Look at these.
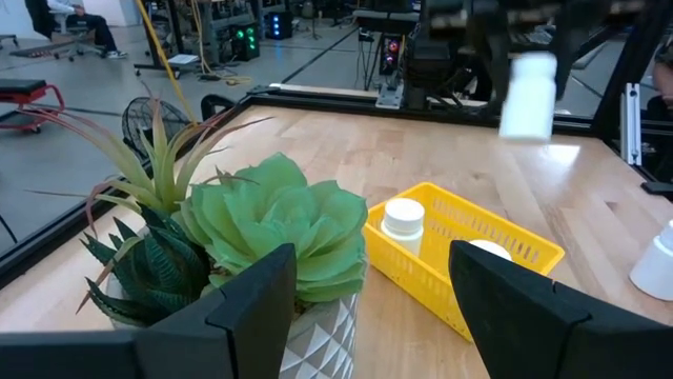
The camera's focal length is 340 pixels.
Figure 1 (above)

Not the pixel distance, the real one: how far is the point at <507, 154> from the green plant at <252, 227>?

~597 millimetres

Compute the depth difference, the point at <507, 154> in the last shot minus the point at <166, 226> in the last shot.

Roughly 474 millimetres.

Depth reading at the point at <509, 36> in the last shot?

285 millimetres or so.

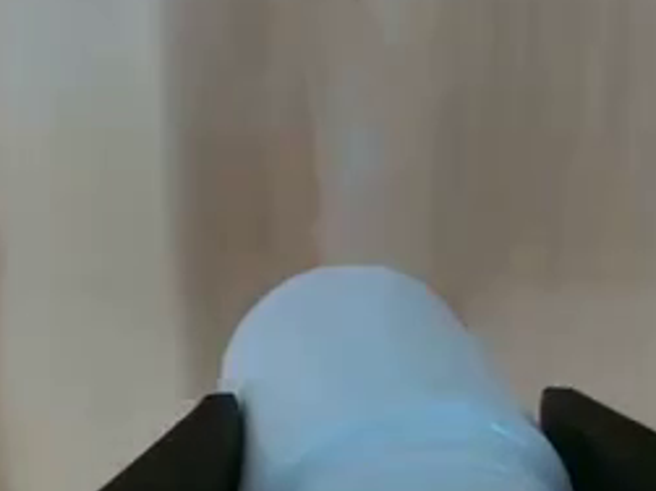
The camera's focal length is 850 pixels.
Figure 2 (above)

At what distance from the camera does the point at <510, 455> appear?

About 77 millimetres.

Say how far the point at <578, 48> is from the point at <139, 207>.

~75 millimetres

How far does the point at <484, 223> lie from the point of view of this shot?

Depth: 143 millimetres.

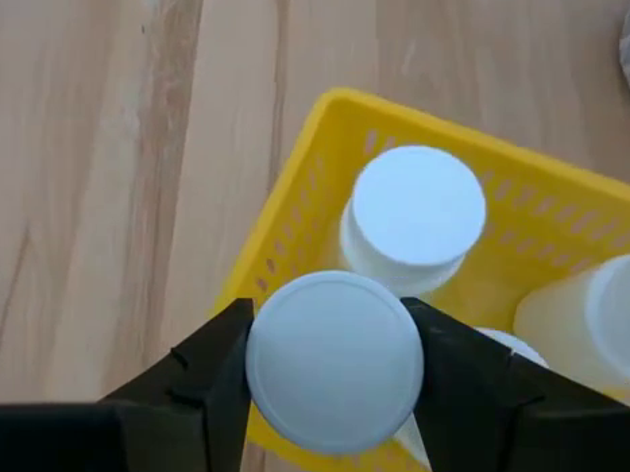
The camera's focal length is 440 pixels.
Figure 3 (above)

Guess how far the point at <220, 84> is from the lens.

It's roughly 216 millimetres from the lens.

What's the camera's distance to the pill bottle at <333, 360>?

Estimated at 92 millimetres.

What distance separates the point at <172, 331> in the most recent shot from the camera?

The depth is 179 millimetres.

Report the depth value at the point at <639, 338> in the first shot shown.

I'd estimate 46 millimetres.

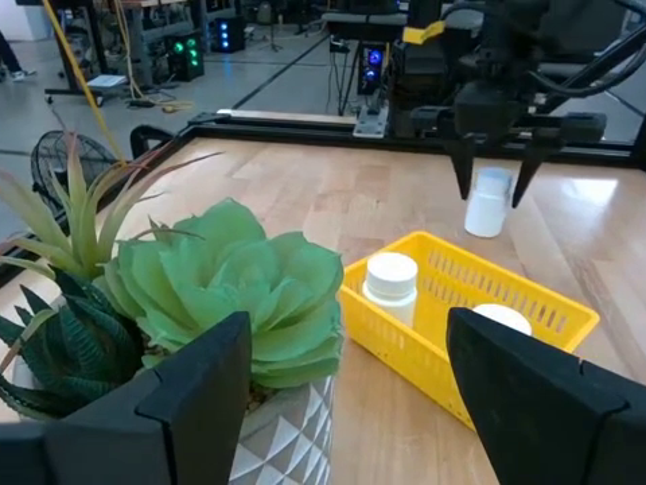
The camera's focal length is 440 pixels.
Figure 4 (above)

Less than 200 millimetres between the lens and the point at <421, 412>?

no

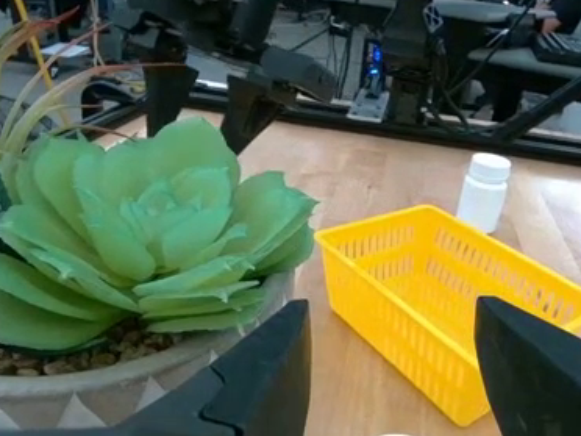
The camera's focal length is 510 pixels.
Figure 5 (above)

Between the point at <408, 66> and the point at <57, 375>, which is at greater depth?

The point at <408, 66> lies farther out.

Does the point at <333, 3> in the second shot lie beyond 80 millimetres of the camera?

yes

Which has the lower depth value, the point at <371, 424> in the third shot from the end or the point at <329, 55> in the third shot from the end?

The point at <371, 424> in the third shot from the end, it seems.

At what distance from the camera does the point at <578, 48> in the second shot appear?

Roughly 138 millimetres from the viewpoint.

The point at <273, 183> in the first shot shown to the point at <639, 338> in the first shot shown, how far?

It's about 160 millimetres.

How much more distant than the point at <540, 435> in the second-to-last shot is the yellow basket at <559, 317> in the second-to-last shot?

The yellow basket at <559, 317> in the second-to-last shot sits 238 millimetres further back.

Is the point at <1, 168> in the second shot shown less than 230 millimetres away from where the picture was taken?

yes

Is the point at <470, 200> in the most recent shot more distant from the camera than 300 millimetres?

yes

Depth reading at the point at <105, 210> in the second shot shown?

The camera is 138 millimetres from the point at <105, 210> in the second shot shown.

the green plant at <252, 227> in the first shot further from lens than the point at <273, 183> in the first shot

no

